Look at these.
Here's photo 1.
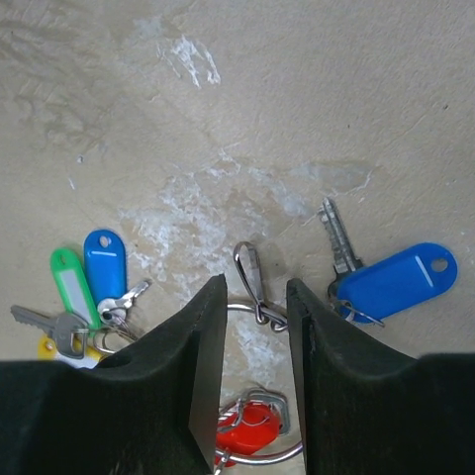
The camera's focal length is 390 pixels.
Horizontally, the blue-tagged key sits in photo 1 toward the left.
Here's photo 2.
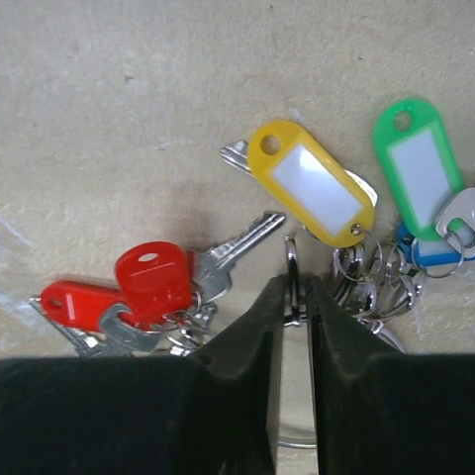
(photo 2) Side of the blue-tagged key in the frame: right.
